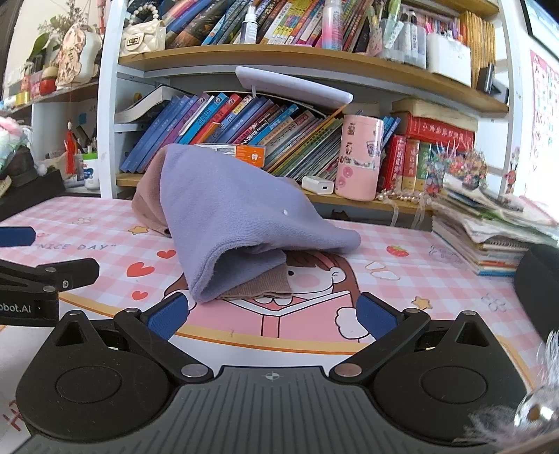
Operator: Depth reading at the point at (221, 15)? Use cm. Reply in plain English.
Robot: Depth: 45 centimeters.
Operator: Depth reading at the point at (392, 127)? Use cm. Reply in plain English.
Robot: Depth: 50 centimeters.
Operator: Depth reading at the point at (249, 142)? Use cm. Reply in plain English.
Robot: Depth: 55 centimeters.
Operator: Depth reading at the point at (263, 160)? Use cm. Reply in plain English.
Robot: Depth: 51 centimeters.
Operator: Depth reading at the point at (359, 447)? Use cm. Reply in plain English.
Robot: Depth: 3 centimeters.
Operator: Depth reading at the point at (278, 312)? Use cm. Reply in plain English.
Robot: Depth: 23 centimeters.
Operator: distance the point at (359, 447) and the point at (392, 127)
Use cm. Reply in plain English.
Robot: Estimated: 60 centimeters.
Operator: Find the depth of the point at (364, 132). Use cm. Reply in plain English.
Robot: Approximately 45 centimeters.
